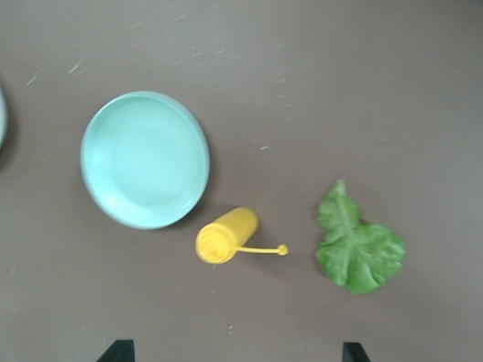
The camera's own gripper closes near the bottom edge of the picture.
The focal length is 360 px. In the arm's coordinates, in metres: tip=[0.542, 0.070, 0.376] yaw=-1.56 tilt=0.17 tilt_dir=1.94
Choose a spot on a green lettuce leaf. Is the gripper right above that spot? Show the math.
Green lettuce leaf: at (359, 254)
Spot straight below the gripper: (296, 217)
Error right in the picture ≈ 0.092 m
Error up in the picture ≈ -0.053 m
Picture right, in the arm's axes = (cos(yaw), sin(yaw)) = (cos(-1.56), sin(-1.56)) = (0.011, -1.000)
Picture up, in the arm's axes = (-sin(yaw), cos(yaw)) = (1.000, 0.011)
Move = error right · picture right + error up · picture up = 0.092 · (0.011, -1.000) + (-0.053) · (1.000, 0.011) = (-0.052, -0.093) m
New position = tip + move = (0.542, 0.070) + (-0.052, -0.093) = (0.490, -0.023) m
Distance to move = √((-0.052)² + (-0.093)²) = 0.107 m
Lined up (within 0.02 m)? 0.107 ≥ 0.02, so no
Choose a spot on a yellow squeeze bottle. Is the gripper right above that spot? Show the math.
Yellow squeeze bottle: at (221, 238)
Spot straight below the gripper: (296, 217)
Error right in the picture ≈ -0.074 m
Error up in the picture ≈ 0.000 m
Picture right, in the arm's axes = (cos(yaw), sin(yaw)) = (cos(-1.56), sin(-1.56)) = (0.011, -1.000)
Picture up, in the arm's axes = (-sin(yaw), cos(yaw)) = (1.000, 0.011)
Move = error right · picture right + error up · picture up = -0.074 · (0.011, -1.000) + 0.000 · (1.000, 0.011) = (-0.001, 0.074) m
New position = tip + move = (0.542, 0.070) + (-0.001, 0.074) = (0.541, 0.144) m
Distance to move = √((-0.001)² + 0.074²) = 0.074 m
Lined up (within 0.02 m)? 0.074 ≥ 0.02, so no
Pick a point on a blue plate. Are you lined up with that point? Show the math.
Blue plate: at (146, 159)
Spot straight below the gripper: (296, 217)
Error right in the picture ≈ -0.231 m
Error up in the picture ≈ 0.088 m
Picture right, in the arm's axes = (cos(yaw), sin(yaw)) = (cos(-1.56), sin(-1.56)) = (0.011, -1.000)
Picture up, in the arm's axes = (-sin(yaw), cos(yaw)) = (1.000, 0.011)
Move = error right · picture right + error up · picture up = -0.231 · (0.011, -1.000) + 0.088 · (1.000, 0.011) = (0.085, 0.232) m
New position = tip + move = (0.542, 0.070) + (0.085, 0.232) = (0.627, 0.302) m
Distance to move = √(0.085² + 0.232²) = 0.247 m
Lined up (within 0.02 m)? 0.247 ≥ 0.02, so no
